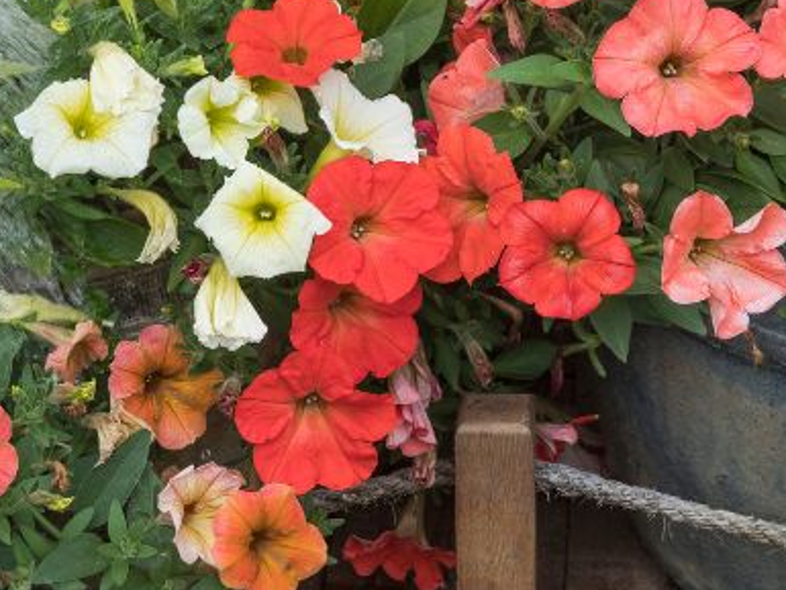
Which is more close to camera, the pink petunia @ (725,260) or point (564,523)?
the pink petunia @ (725,260)

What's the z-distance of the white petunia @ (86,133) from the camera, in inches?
53.2 inches

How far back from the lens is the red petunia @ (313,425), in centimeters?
137.5 centimeters

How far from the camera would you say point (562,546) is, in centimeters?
155.0 centimeters

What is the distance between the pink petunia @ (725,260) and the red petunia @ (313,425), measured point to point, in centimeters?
19.6 centimeters

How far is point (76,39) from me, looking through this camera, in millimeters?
1389 millimeters

